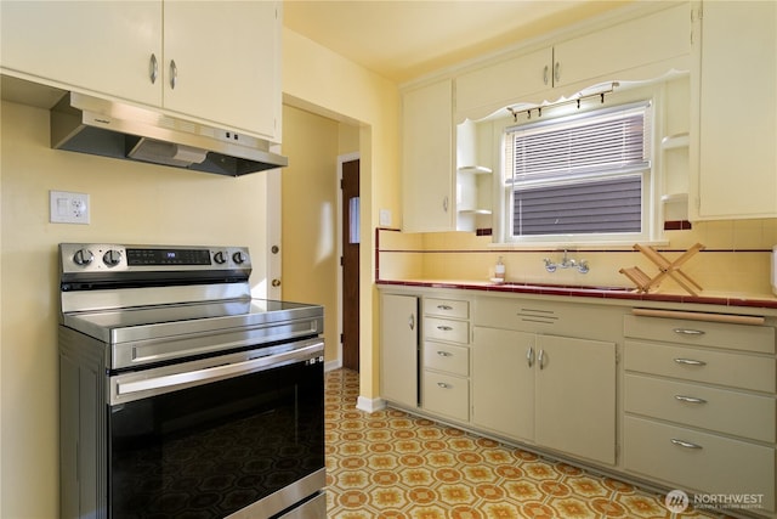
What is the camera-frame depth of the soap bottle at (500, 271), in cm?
306.2
